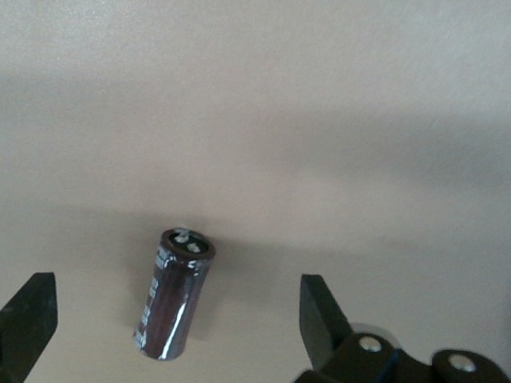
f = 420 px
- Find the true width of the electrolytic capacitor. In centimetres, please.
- about 2.5 centimetres
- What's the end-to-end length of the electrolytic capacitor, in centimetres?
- about 6.6 centimetres
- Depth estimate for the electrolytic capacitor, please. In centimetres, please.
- about 20.2 centimetres
